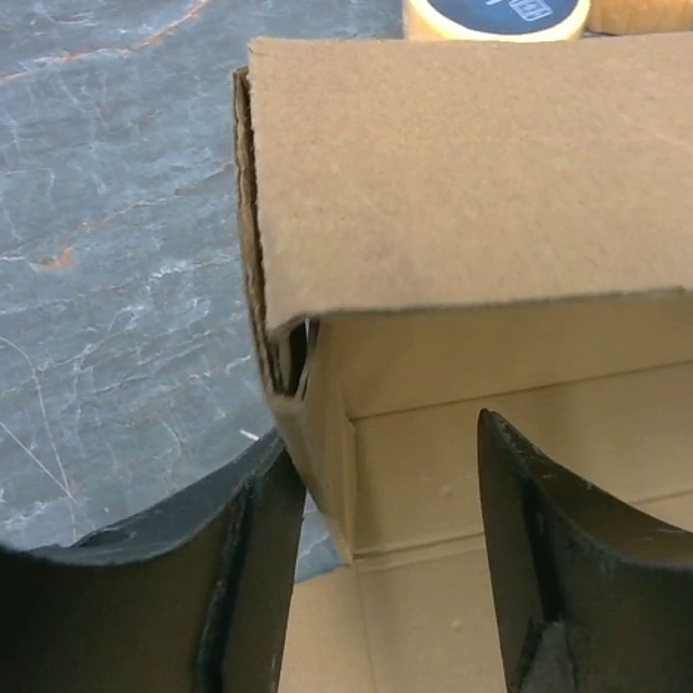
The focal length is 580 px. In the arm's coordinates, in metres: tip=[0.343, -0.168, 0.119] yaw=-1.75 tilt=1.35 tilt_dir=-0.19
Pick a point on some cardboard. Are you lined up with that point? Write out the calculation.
Cardboard: at (593, 242)
Going straight down, the gripper lands at: (392, 430)
Gap right in the image ≈ 0.025 m
Gap up in the image ≈ 0.000 m
Image right, in the arm's axes = (cos(yaw), sin(yaw)) = (cos(-1.75), sin(-1.75)) = (-0.178, -0.984)
Image up, in the arm's axes = (-sin(yaw), cos(yaw)) = (0.984, -0.178)
Move = gap right × image right + gap up × image up = 0.025 × (-0.178, -0.984) + 0.000 × (0.984, -0.178) = (-0.004, -0.025) m
Target = tip + move = (0.343, -0.168) + (-0.004, -0.025) = (0.339, -0.193) m
Length of the move = √((-0.004)² + (-0.025)²) = 0.025 m
Lined up (within 0.02 m)? 0.025 ≥ 0.02, so no
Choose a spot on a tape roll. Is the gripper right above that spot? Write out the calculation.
Tape roll: at (491, 25)
Going straight down, the gripper lands at: (392, 430)
Gap right in the image ≈ 0.055 m
Gap up in the image ≈ 0.253 m
Image right, in the arm's axes = (cos(yaw), sin(yaw)) = (cos(-1.75), sin(-1.75)) = (-0.178, -0.984)
Image up, in the arm's axes = (-sin(yaw), cos(yaw)) = (0.984, -0.178)
Move = gap right × image right + gap up × image up = 0.055 × (-0.178, -0.984) + 0.253 × (0.984, -0.178) = (0.239, -0.099) m
Target = tip + move = (0.343, -0.168) + (0.239, -0.099) = (0.582, -0.267) m
Length of the move = √(0.239² + (-0.099)²) = 0.259 m
Lined up (within 0.02 m)? 0.259 ≥ 0.02, so no
